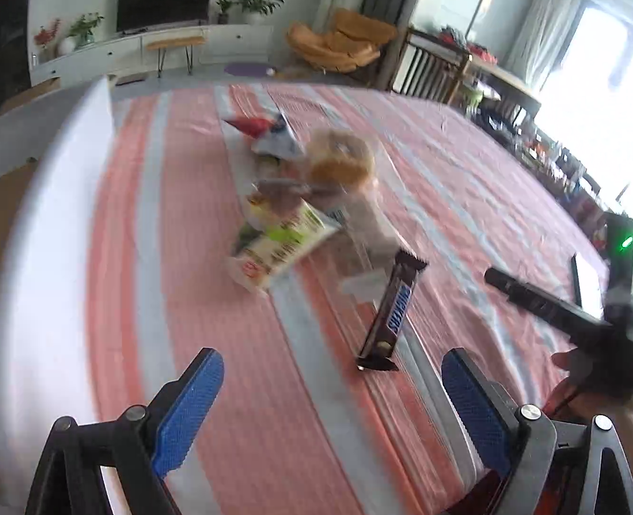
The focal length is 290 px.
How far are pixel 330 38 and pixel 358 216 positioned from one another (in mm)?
2299

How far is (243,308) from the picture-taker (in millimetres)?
220

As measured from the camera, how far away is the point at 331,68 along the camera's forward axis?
1.685 metres

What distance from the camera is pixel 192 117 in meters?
0.401

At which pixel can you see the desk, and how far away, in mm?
(446, 191), 399 mm

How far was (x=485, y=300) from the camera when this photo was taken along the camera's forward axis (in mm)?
274

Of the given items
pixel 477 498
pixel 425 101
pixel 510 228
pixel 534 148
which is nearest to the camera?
pixel 477 498

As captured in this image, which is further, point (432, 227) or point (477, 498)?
point (432, 227)

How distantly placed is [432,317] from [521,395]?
4.91 inches

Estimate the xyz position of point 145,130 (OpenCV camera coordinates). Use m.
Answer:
(-0.260, -0.193, 0.358)

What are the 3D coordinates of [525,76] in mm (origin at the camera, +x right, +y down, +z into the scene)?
(2106, -1908, 1985)

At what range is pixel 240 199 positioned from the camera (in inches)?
11.67

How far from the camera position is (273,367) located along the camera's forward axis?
194 millimetres

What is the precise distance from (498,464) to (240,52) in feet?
9.427

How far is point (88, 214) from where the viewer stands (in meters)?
0.218

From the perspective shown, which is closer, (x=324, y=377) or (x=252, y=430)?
(x=252, y=430)

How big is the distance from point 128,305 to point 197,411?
16.2 centimetres

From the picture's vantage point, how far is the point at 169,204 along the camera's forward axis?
27.4cm
